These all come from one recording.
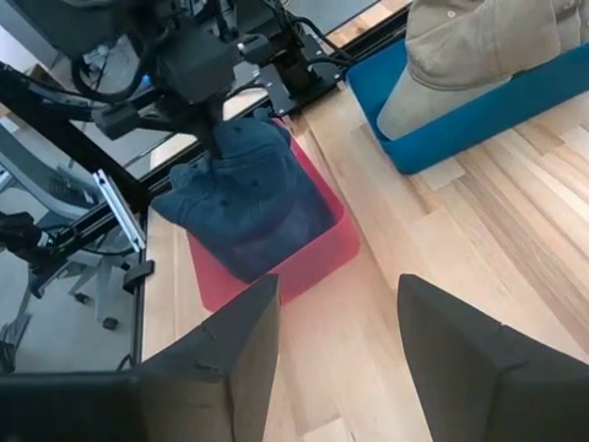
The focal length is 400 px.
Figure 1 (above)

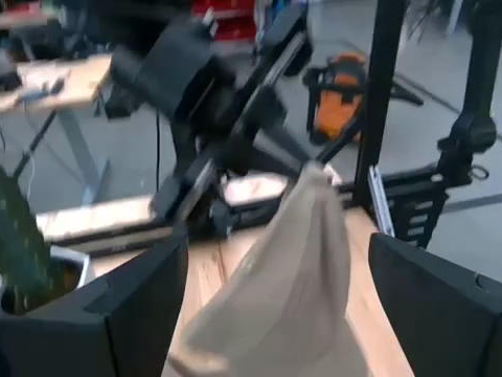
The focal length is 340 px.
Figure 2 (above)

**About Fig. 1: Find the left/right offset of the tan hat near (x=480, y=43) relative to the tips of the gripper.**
Right: 16.2 cm.

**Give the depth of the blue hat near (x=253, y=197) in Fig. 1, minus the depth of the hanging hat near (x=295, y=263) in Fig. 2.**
23.7 cm.

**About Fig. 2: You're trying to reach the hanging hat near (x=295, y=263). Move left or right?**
Right.

